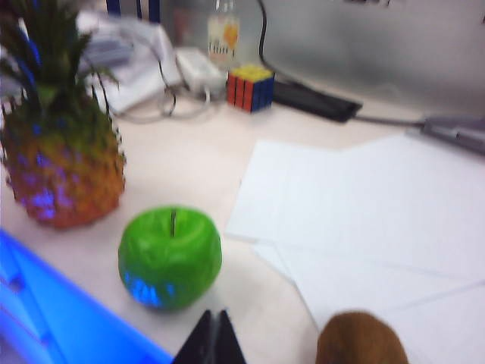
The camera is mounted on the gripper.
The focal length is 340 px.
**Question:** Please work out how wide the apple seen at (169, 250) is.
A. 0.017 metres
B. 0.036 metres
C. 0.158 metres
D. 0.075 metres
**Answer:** D

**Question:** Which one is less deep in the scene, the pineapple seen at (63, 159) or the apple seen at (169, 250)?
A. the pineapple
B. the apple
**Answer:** B

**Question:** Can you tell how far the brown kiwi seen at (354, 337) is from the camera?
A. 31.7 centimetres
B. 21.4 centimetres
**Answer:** B

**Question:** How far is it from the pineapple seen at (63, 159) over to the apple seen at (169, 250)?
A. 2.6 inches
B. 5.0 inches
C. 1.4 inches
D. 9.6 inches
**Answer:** B

